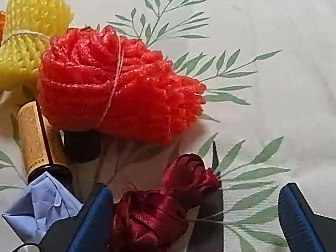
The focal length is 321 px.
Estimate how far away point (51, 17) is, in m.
0.188
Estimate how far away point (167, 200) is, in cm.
12.5
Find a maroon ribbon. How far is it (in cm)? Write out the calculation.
Position in the image: (154, 221)
Edges: (119, 200), (180, 236)
Span in pixels = √((180 − 119)² + (236 − 200)²) = 71 px
True span ≈ 2.8 cm
Distance = focal length × true span ÷ span in pixels = 321 × 2.8 ÷ 71 = 12.7 cm
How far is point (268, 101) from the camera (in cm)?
18.3
